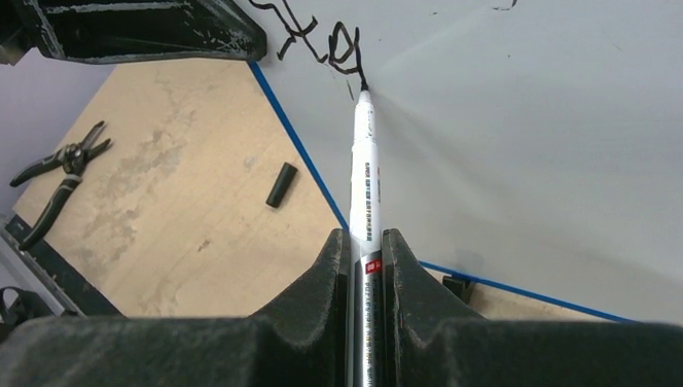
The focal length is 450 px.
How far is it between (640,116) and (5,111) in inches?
27.63

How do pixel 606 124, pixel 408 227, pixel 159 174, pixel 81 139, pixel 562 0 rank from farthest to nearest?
pixel 81 139 > pixel 159 174 > pixel 408 227 > pixel 606 124 > pixel 562 0

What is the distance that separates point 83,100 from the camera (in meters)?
0.653

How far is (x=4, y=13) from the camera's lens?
0.174 metres

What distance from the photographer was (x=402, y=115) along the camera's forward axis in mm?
185

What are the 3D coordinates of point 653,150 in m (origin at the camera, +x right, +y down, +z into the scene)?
(0.105, -0.014, 0.142)

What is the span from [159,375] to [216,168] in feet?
1.434

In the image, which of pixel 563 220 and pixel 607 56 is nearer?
pixel 607 56

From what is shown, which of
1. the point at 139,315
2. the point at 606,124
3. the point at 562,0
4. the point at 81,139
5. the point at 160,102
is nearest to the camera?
the point at 562,0

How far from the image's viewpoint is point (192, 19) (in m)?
0.181

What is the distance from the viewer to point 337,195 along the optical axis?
0.265m

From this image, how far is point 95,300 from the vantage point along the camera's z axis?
0.456 meters

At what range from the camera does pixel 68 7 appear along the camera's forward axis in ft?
0.577

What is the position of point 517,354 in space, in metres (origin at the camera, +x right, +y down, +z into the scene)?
(0.013, 0.012, 0.032)

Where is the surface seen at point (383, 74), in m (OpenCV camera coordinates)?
(0.016, -0.046, 0.172)

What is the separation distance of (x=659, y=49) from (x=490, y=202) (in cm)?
9.9

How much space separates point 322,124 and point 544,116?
105 mm

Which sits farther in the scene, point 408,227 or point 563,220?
point 408,227

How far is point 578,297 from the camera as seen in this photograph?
0.767ft

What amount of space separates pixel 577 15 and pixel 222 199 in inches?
14.30

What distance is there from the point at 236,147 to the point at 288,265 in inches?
5.93

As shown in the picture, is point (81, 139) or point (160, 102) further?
point (81, 139)

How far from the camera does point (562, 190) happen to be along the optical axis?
17.6cm
